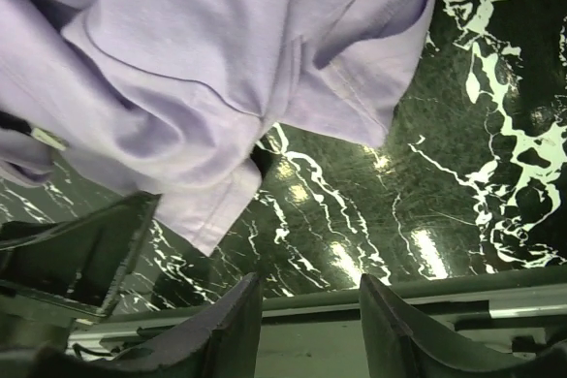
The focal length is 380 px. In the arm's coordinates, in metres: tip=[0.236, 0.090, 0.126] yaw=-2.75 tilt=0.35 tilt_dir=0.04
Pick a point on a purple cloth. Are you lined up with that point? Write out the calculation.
Purple cloth: pixel (162, 98)
Going straight down, the gripper lands at: (370, 148)
Gap right in the picture: about -0.115 m
Gap up in the picture: about 0.027 m
Picture right, in the arm's axes = (cos(yaw), sin(yaw)) = (cos(-2.75), sin(-2.75)) = (-0.924, -0.382)
Picture up, in the arm's axes = (-sin(yaw), cos(yaw)) = (0.382, -0.924)
Move = gap right * picture right + gap up * picture up = -0.115 * (-0.924, -0.382) + 0.027 * (0.382, -0.924) = (0.117, 0.019) m
Goal = tip + move = (0.236, 0.090) + (0.117, 0.019) = (0.353, 0.109) m
Length of the move = sqrt(0.117^2 + 0.019^2) = 0.119 m
Lined up (within 0.02 m)? 0.119 >= 0.02, so no
